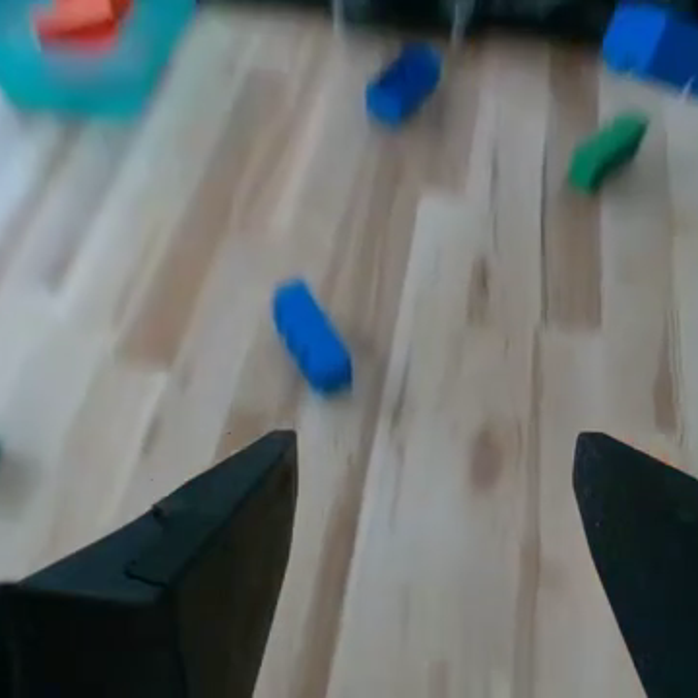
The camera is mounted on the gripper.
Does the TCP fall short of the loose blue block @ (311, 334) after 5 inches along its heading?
Yes
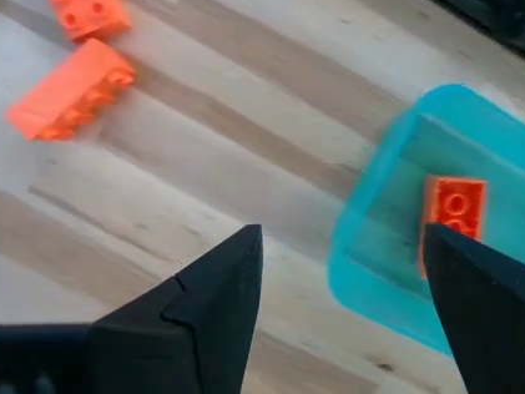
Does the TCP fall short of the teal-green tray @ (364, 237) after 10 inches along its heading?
No
